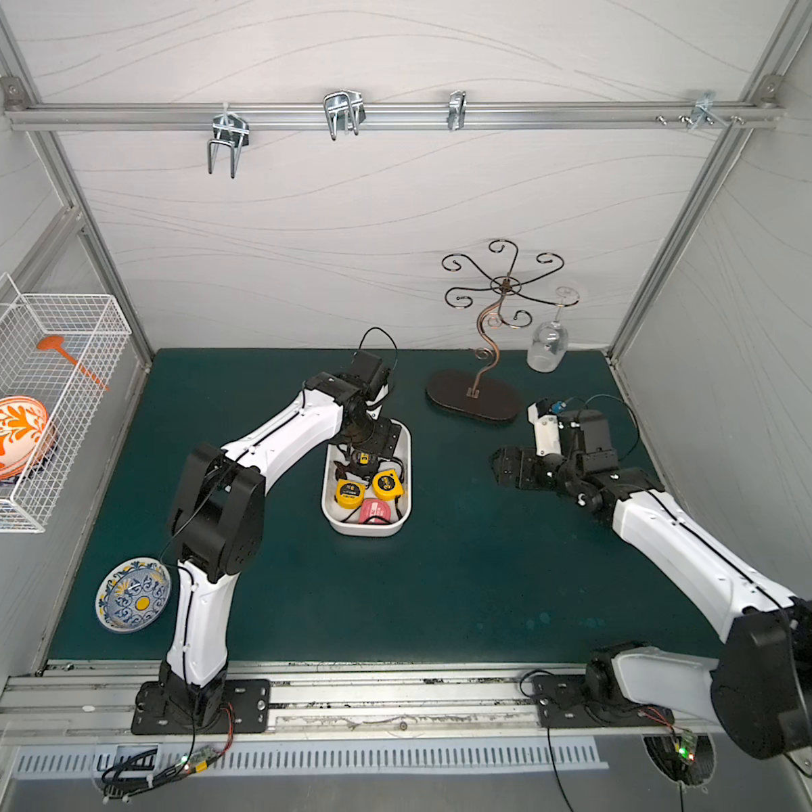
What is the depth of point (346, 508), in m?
0.952
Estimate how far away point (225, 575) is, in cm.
54.4
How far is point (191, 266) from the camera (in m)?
1.063
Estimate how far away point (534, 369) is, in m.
0.983
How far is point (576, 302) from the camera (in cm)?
85.1
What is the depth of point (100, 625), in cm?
77.4
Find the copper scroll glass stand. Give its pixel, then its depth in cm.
(455, 392), 113.6 cm
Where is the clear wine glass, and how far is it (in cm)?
(549, 343), 96.6 cm
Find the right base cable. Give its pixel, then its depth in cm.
(530, 671), 76.0 cm
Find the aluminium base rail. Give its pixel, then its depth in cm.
(570, 693), 75.9 cm
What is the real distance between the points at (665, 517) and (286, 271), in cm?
83.9
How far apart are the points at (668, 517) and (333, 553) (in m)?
0.566
